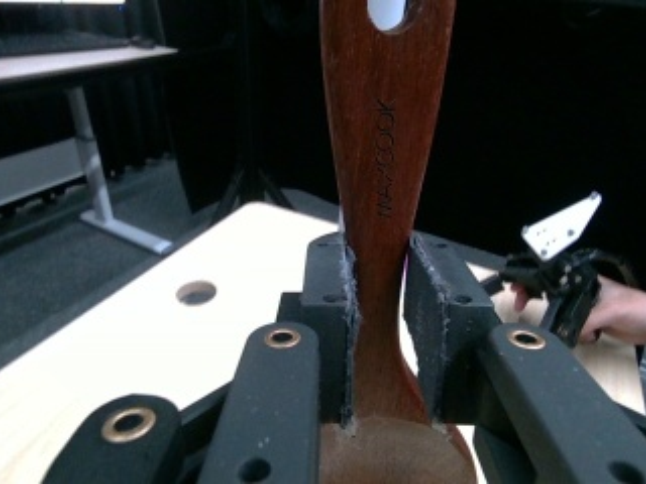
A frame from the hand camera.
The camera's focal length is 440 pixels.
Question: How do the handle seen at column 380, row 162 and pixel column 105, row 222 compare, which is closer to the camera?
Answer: That would be the handle seen at column 380, row 162.

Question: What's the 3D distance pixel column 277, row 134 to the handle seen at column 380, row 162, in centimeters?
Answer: About 169.5 centimeters, straight-line.

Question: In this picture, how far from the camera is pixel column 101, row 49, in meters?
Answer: Looks like 1.383 meters.

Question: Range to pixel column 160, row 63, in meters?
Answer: About 1.270 meters.

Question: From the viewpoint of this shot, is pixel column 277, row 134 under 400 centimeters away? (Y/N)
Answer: Y.

